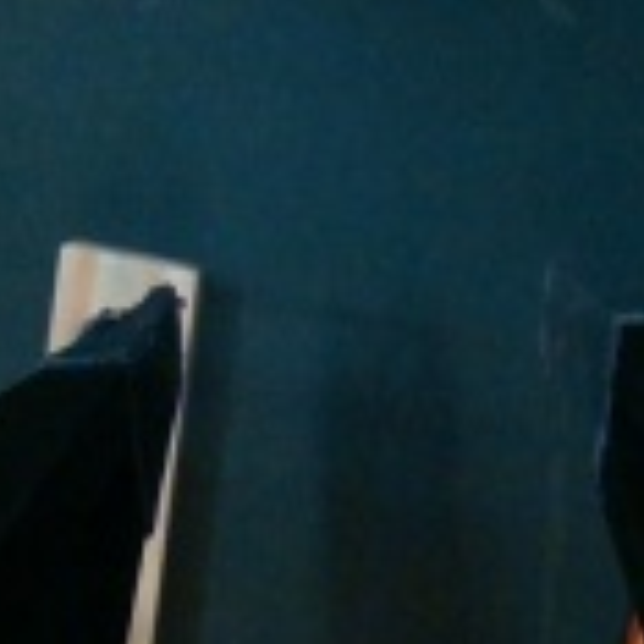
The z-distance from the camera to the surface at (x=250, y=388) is 0.199 meters.
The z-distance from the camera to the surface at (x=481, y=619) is 0.201 meters.
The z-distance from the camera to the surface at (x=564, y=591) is 0.199 meters.
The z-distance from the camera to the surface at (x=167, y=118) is 0.196 meters.
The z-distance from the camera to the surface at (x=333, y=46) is 0.193 meters.
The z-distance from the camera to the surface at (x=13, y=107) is 0.197 meters.
